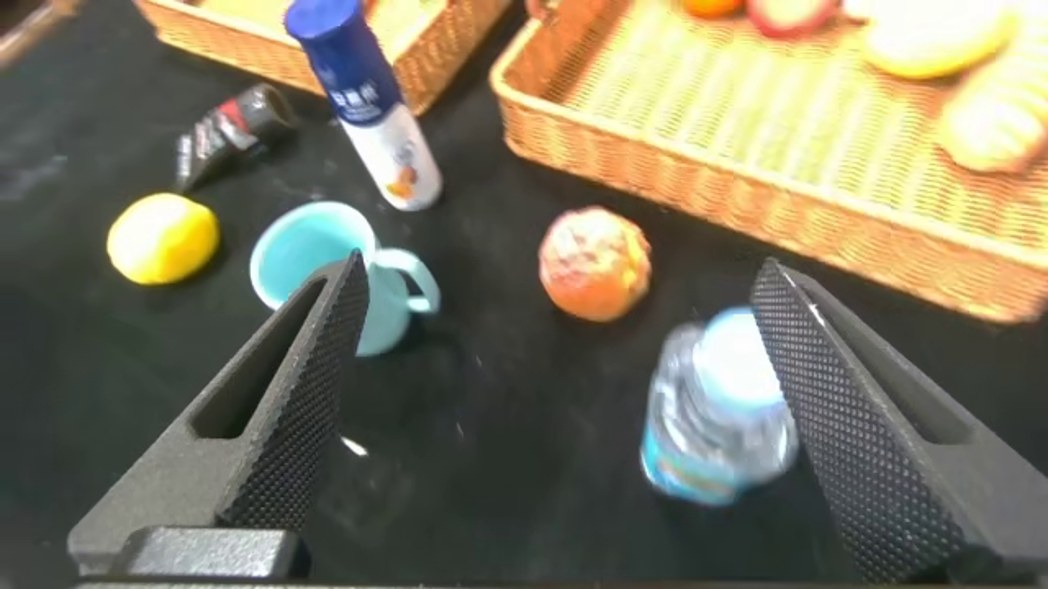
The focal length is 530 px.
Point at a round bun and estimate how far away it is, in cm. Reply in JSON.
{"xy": [596, 260], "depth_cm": 34.5}
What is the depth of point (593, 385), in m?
0.360
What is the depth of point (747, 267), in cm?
38.1
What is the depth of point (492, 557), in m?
0.321
